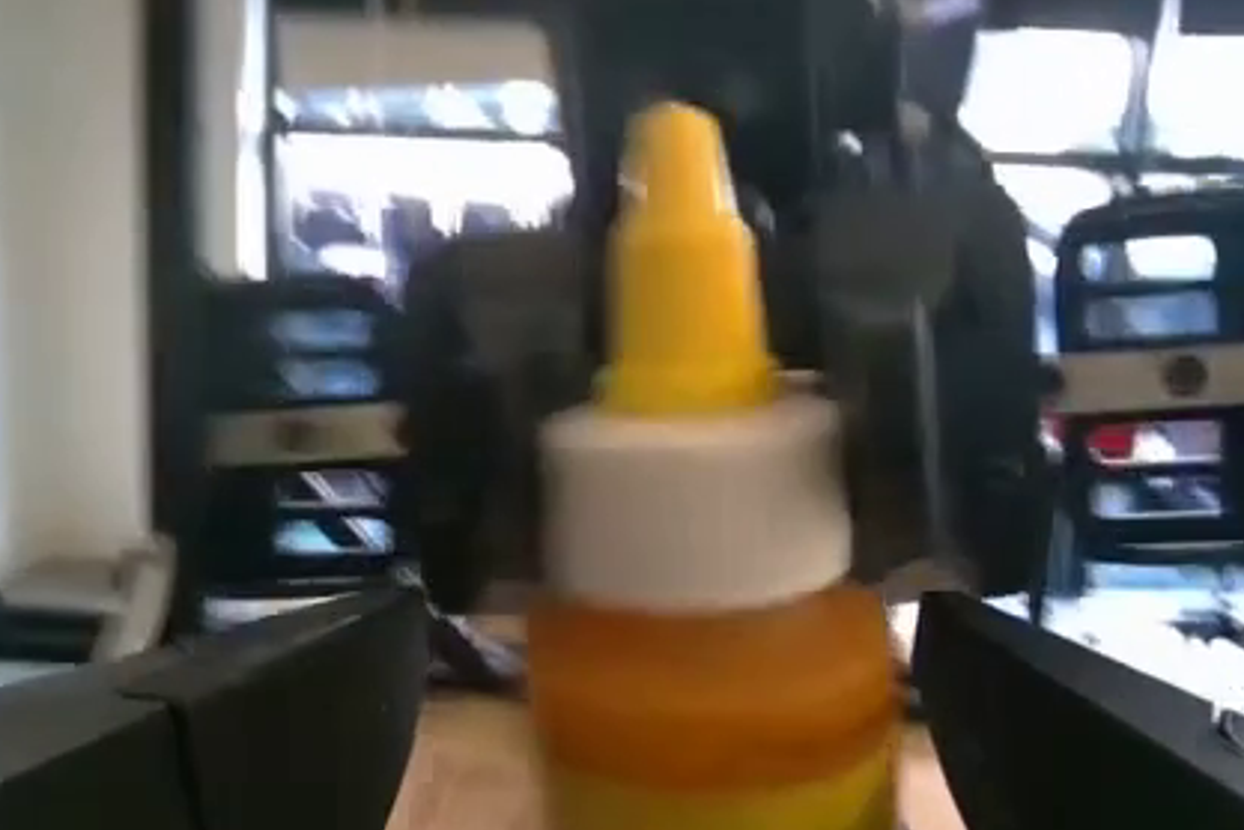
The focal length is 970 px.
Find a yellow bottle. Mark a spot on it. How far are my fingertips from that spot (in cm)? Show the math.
Where the fingertips would meet: at (687, 626), depth ~ 10.9 cm
Yellow bottle: at (711, 664), depth ~ 7.8 cm
Forward = object depth - fingertip depth = 7.8 - 10.9 = -3.1 cm
Right of the fingertips ~ -0.1 cm
Down from the fingertips ~ -0.2 cm
Distance = sqrt(forward**2 + right**2 + down**2) = sqrt((-3.1)**2 + (-0.1)**2 + (-0.2)**2) = 3.1 cm
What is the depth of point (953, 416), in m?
0.132
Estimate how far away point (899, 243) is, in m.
0.131
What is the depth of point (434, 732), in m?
0.659
